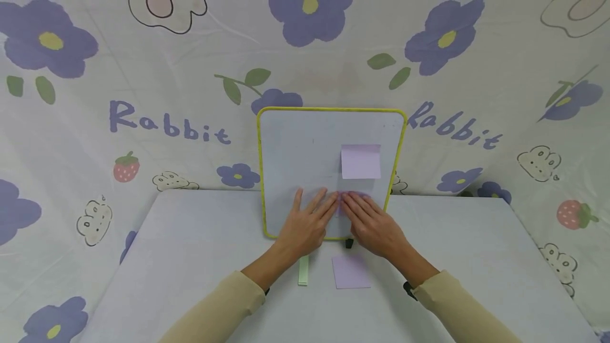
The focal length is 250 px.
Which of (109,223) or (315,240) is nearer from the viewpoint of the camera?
(315,240)

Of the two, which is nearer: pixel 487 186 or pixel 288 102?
pixel 288 102

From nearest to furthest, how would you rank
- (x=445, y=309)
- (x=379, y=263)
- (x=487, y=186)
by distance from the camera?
1. (x=445, y=309)
2. (x=379, y=263)
3. (x=487, y=186)

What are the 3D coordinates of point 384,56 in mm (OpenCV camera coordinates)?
(141, -212, 417)

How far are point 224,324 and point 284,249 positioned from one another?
0.145 metres

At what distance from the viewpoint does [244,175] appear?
690 mm

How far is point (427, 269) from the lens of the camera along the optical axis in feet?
1.452

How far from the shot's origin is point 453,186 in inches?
27.58

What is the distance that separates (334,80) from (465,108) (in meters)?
0.295

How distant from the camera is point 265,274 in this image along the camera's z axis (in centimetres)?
40.7

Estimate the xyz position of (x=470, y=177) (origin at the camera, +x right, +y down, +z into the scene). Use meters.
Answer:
(0.459, 0.019, 0.671)

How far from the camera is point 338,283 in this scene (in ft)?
1.795

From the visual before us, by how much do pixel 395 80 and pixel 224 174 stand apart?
0.489 meters

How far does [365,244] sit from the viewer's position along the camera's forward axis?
490 mm

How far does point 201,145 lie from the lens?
0.595 meters

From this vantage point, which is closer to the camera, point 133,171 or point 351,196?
point 351,196

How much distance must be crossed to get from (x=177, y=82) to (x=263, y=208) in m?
0.334

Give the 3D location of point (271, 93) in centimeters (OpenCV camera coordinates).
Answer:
(-5.5, -16.3, 47.1)

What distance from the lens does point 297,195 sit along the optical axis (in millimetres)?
511

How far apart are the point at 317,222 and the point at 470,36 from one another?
438 millimetres

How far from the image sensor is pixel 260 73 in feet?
1.443

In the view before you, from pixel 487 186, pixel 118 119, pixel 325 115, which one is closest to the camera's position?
pixel 325 115

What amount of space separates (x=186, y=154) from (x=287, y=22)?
0.424 meters
